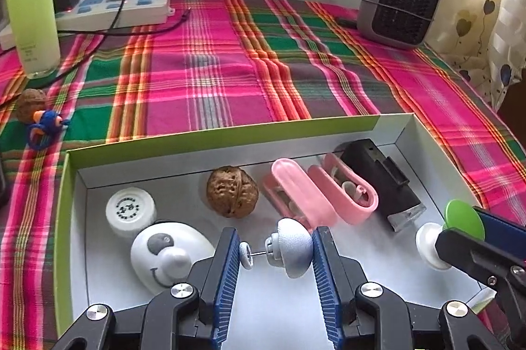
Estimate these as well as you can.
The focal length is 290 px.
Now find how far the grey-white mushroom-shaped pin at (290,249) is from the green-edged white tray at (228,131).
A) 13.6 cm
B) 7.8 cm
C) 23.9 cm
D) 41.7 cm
B) 7.8 cm
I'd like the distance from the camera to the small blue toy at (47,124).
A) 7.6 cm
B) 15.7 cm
B) 15.7 cm
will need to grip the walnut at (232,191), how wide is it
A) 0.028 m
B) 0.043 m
A) 0.028 m
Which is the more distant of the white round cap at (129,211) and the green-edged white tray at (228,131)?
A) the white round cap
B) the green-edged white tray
B) the green-edged white tray
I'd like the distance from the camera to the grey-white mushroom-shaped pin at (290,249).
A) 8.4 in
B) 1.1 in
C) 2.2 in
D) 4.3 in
D) 4.3 in
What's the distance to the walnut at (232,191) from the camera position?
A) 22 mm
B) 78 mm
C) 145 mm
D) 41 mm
C) 145 mm
